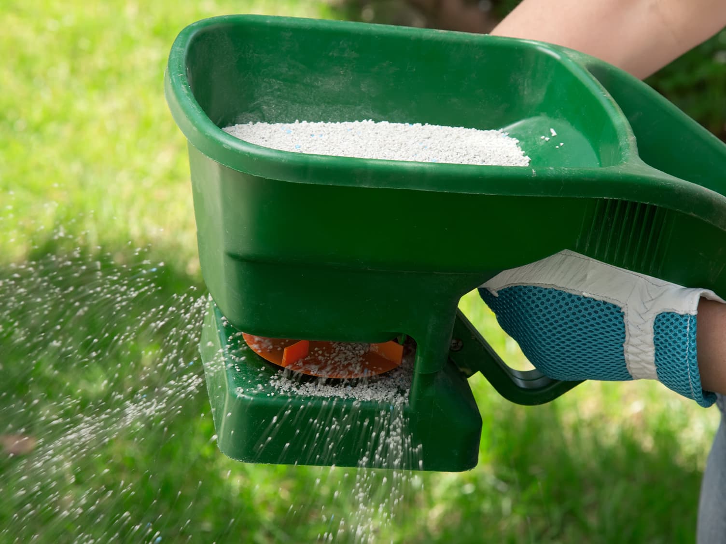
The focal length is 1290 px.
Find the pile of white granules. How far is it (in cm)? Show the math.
Location: (387, 142)
Edges: (223, 129), (528, 157)
Size in the image = √((528 - 223)² + (157 - 129)²) = 306 px
True size ≈ 14.7 cm
Depth = focal length × true size / size in the image = 1290 × 14.7 / 306 = 62.0 cm
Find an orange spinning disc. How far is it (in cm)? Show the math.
Location: (328, 356)
Edges: (247, 343), (399, 362)
Size in the image = √((399 - 247)² + (362 - 343)²) = 153 px
True size ≈ 7.3 cm
Depth = focal length × true size / size in the image = 1290 × 7.3 / 153 = 61.5 cm
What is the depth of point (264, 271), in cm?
54.1
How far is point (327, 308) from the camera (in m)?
0.554
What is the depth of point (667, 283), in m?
0.579
